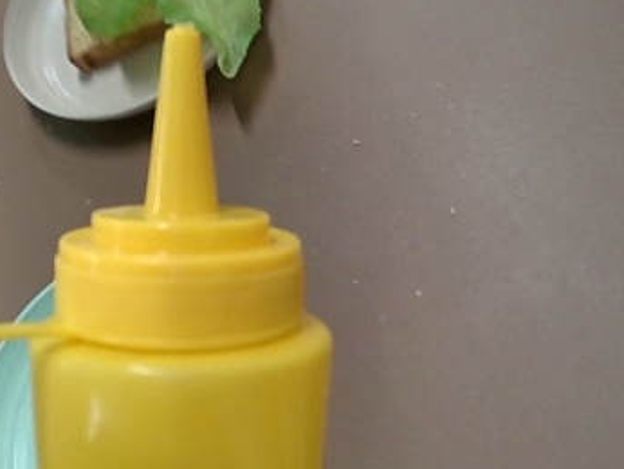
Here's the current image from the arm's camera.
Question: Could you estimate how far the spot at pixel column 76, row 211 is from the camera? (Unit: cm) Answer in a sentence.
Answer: From the viewpoint of this photo, the spot at pixel column 76, row 211 is 43.8cm away.

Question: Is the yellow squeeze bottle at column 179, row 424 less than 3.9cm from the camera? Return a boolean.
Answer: False

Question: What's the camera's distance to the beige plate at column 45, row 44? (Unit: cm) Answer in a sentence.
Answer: Relative to the camera, the beige plate at column 45, row 44 sits at a depth of 48.9cm.

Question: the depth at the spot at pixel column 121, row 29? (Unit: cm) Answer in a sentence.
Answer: The spot at pixel column 121, row 29 sits 45.2cm from the camera.

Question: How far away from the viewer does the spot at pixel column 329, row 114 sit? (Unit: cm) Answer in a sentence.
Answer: The range from the camera to the spot at pixel column 329, row 114 is 40.8cm.

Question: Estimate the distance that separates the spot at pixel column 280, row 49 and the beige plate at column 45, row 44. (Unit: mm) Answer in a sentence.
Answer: The 3D distance between the spot at pixel column 280, row 49 and the beige plate at column 45, row 44 comes to 183mm.

